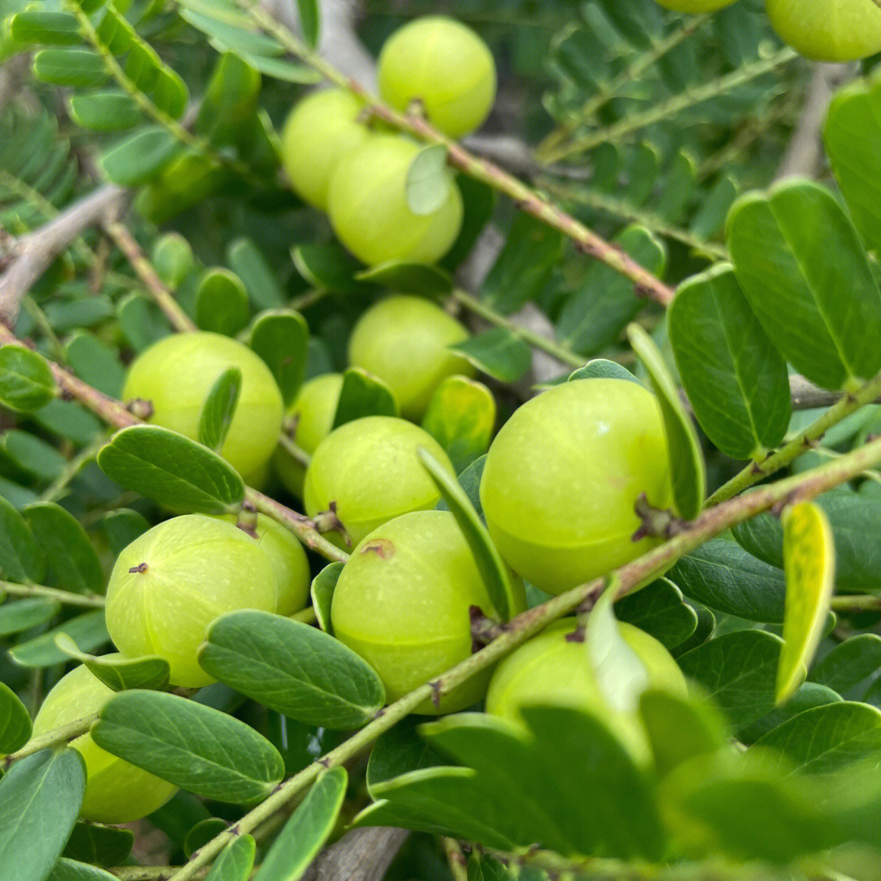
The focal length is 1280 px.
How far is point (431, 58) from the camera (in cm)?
22.8
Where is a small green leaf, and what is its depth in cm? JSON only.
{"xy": [728, 365], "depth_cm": 13.5}
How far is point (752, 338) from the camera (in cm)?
13.5
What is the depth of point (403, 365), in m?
0.219
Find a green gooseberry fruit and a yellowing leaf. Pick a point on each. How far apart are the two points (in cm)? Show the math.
Green gooseberry fruit: pixel (575, 481), depth ~ 12.9 cm
Yellowing leaf: pixel (803, 592), depth ~ 11.4 cm
Offset across the image ~ 2.1 cm
Depth offset = 12.9 - 11.4 = 1.5 cm
Straight-line distance = sqrt(offset across the image**2 + depth offset**2) = sqrt(2.1**2 + 1.5**2) = 2.6 cm
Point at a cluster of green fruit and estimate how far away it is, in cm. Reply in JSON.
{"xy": [386, 157], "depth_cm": 21.6}
